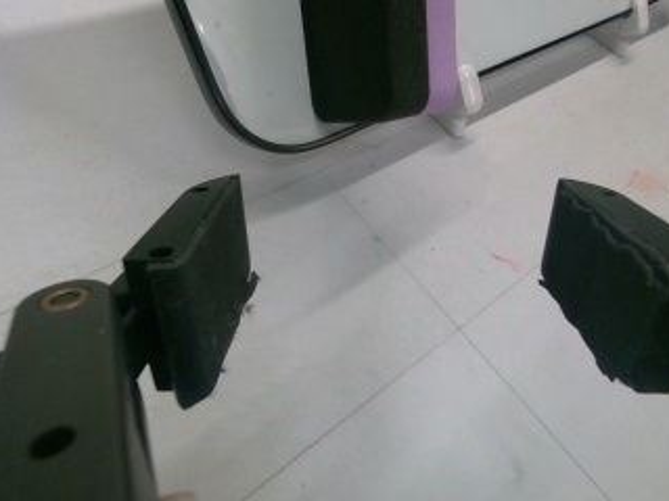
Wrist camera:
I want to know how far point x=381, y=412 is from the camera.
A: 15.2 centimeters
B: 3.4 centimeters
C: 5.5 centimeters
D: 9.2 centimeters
A
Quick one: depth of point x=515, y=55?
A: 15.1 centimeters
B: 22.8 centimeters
B
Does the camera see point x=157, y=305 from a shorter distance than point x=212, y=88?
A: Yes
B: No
A
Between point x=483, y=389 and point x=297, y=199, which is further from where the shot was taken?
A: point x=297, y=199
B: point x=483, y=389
A
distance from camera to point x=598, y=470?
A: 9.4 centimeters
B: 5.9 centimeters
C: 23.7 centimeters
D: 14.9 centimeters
D
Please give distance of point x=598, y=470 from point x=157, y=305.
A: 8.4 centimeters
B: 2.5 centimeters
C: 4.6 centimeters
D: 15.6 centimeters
D
